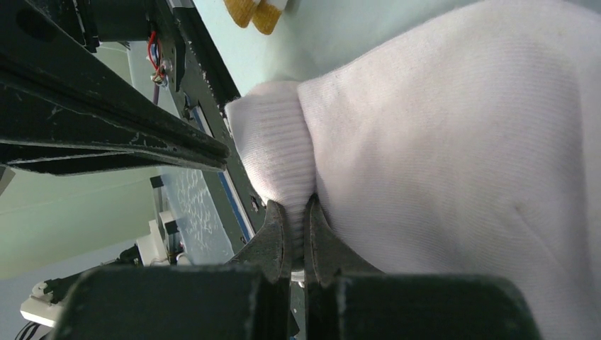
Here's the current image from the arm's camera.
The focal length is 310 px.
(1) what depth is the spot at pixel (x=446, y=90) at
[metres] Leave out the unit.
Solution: 0.087
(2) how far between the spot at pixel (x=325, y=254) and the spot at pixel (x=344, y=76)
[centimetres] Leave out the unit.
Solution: 6.6
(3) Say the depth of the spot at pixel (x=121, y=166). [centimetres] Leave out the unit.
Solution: 13.9
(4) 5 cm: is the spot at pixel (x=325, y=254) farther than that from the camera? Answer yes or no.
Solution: Yes.
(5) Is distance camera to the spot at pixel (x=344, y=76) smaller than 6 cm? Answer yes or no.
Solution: No.
